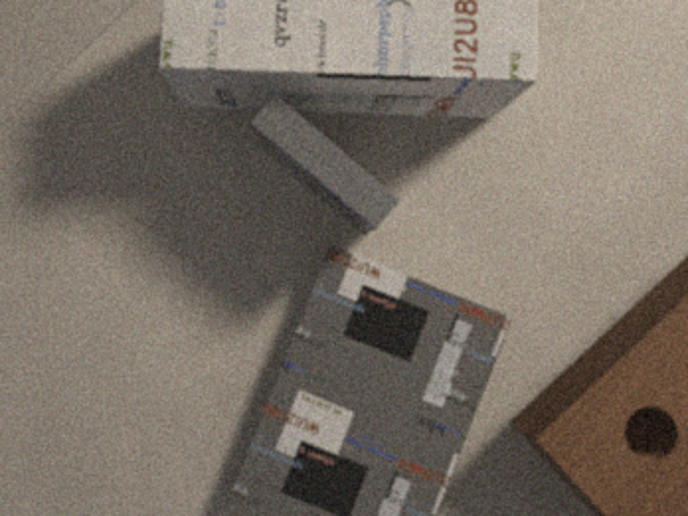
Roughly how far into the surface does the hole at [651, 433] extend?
0.022 m
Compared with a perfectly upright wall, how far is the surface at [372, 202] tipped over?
90 degrees
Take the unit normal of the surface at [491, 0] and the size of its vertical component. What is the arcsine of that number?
90 degrees
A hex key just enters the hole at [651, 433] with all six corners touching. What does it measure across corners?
0.029 m
